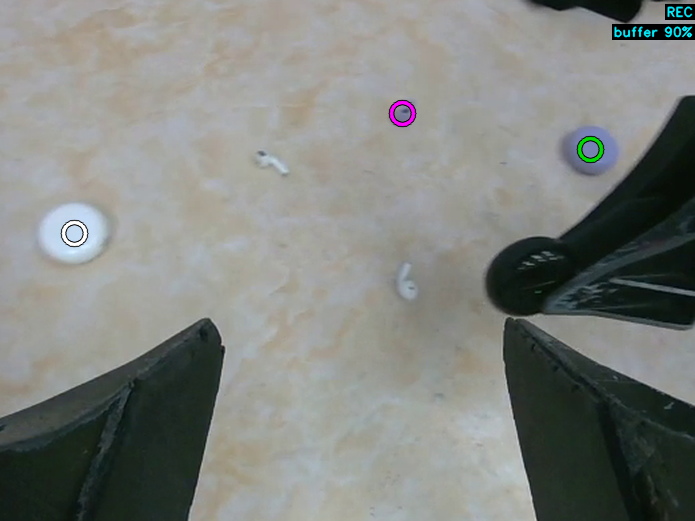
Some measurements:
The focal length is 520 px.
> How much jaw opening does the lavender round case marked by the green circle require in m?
0.052
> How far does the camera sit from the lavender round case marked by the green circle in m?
0.494
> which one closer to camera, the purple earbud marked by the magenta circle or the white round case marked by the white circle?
white round case
